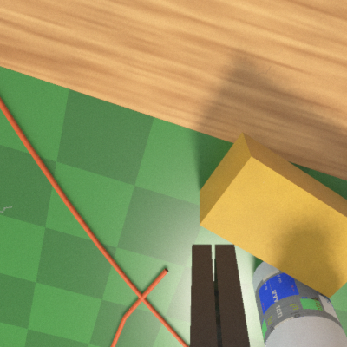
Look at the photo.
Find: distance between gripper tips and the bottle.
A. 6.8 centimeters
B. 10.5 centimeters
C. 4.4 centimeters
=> B
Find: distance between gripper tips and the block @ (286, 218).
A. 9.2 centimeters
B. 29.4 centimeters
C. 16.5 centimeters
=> A
